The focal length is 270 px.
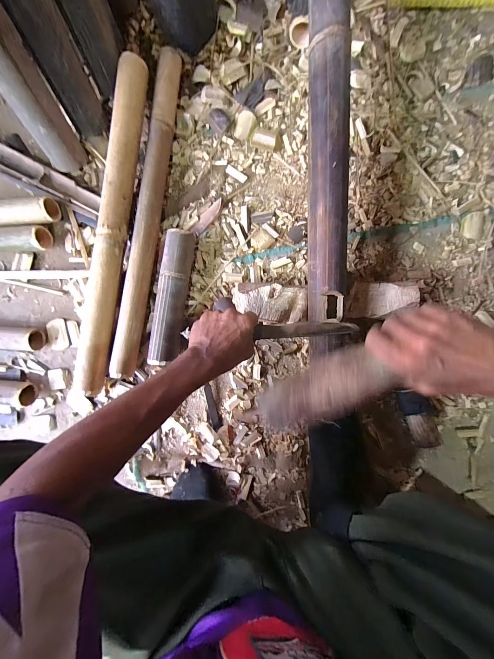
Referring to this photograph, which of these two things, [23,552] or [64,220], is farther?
[64,220]

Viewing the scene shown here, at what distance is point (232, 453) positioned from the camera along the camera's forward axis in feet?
1.81

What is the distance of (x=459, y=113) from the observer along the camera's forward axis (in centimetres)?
51.9

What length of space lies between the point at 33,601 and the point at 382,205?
69.7cm

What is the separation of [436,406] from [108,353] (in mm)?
659

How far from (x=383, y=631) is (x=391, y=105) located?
755mm

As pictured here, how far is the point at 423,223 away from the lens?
1.736 feet

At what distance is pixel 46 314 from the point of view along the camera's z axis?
1.968 feet

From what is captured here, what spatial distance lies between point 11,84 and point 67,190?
167 millimetres

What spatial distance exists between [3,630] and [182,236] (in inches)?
19.64

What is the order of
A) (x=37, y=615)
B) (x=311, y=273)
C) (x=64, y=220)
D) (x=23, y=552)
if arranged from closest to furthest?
1. (x=37, y=615)
2. (x=23, y=552)
3. (x=311, y=273)
4. (x=64, y=220)

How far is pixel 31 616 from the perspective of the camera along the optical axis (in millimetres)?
173

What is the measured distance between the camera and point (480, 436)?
0.52m

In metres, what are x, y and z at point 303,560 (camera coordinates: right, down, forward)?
(0.068, 0.280, 0.322)

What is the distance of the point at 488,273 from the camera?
516 mm

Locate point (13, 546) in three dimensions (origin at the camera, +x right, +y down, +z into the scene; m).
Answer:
(-0.175, 0.163, 0.199)

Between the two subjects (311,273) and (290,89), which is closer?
(311,273)

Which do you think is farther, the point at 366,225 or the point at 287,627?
the point at 366,225

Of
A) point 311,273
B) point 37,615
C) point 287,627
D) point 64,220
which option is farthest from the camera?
point 64,220

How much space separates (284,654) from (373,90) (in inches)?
32.06

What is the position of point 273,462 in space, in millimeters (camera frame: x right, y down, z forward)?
(56, 277, 552)

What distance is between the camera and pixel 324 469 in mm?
427

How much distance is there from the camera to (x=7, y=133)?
1.936 ft
